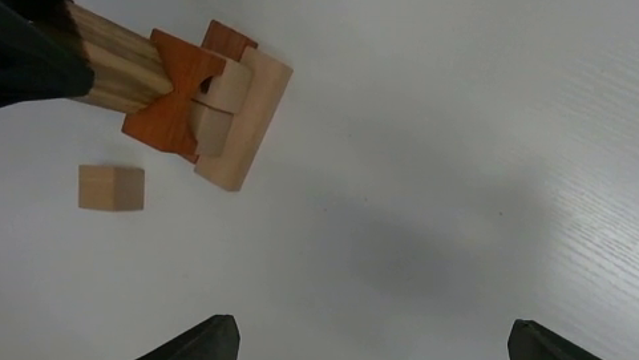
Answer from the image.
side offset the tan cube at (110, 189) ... 174 mm to the left
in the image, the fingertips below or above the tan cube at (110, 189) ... below
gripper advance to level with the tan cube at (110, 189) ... 181 mm
